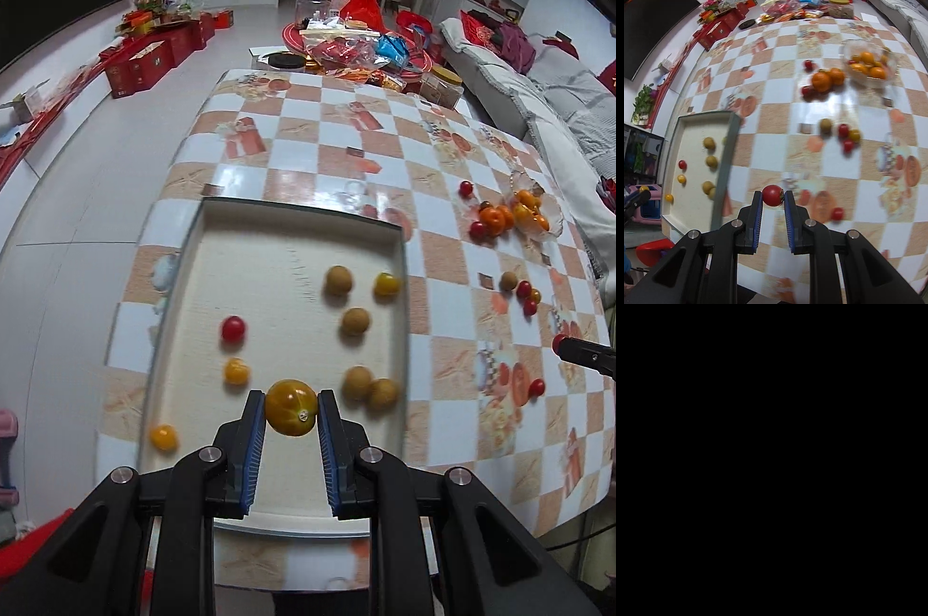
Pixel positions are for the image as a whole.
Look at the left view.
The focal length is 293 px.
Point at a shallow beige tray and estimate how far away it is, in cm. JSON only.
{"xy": [289, 218], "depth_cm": 29.1}
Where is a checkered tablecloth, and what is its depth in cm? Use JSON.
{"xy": [336, 123], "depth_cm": 37.8}
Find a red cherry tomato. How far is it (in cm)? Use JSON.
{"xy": [233, 329], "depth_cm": 24.3}
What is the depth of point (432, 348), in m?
0.275
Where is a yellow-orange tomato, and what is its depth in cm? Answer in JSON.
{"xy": [291, 414], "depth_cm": 11.2}
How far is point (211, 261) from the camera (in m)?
0.283
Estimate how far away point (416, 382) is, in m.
0.264
